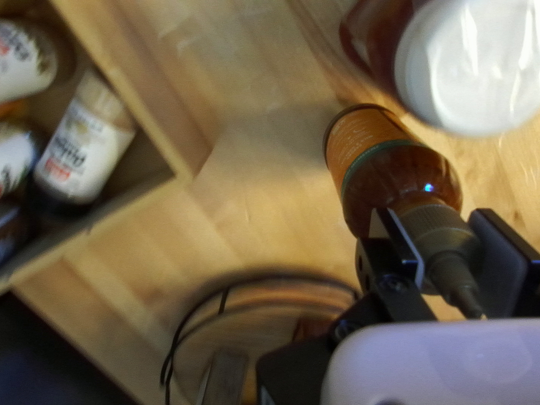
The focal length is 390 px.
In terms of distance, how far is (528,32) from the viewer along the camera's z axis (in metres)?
0.126

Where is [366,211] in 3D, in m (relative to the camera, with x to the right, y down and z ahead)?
(0.042, 0.004, 0.173)

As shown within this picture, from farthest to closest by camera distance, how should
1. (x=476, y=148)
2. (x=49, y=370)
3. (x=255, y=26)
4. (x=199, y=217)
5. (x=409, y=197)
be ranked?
(x=49, y=370)
(x=199, y=217)
(x=476, y=148)
(x=255, y=26)
(x=409, y=197)

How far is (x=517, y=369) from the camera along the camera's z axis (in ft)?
0.228

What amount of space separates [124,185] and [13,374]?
365mm

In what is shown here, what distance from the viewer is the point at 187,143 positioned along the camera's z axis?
0.869 ft

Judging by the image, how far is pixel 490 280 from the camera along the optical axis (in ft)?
0.448

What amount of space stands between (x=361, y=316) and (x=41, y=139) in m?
0.274

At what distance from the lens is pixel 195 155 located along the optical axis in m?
0.268

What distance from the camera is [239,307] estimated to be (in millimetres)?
329

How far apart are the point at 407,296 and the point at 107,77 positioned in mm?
219

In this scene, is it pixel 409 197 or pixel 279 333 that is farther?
pixel 279 333

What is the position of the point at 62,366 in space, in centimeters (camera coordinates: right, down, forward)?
(-29.3, 23.2, 55.4)

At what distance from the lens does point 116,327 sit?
0.400 meters

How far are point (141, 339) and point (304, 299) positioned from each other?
0.608ft

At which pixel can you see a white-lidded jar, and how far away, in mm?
(483, 63), 131 mm

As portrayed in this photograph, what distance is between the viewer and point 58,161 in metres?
0.258

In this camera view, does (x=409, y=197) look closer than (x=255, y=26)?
Yes
